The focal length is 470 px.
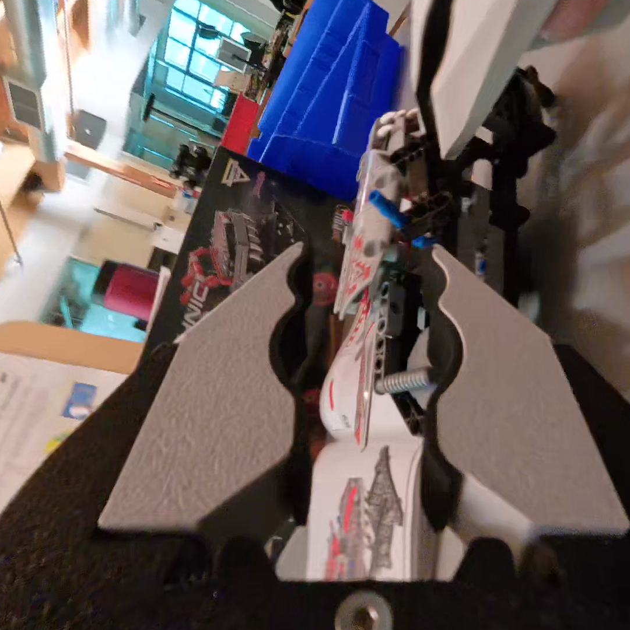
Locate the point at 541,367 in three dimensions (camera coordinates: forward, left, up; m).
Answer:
(0.085, -0.044, -0.010)

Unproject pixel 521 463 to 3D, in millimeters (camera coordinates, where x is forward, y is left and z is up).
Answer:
(69, -32, -22)

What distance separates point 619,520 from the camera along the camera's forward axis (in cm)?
6.0

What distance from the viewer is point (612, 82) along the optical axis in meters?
0.183

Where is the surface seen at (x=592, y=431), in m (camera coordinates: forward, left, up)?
(0.072, -0.046, -0.019)

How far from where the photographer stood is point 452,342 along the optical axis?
0.096 metres

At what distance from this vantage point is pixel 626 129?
16.8cm

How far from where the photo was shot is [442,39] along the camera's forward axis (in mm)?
151

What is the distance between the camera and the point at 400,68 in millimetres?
481

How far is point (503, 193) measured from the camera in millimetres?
177

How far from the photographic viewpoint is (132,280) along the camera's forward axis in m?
0.578

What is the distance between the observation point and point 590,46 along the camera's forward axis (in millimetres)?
203
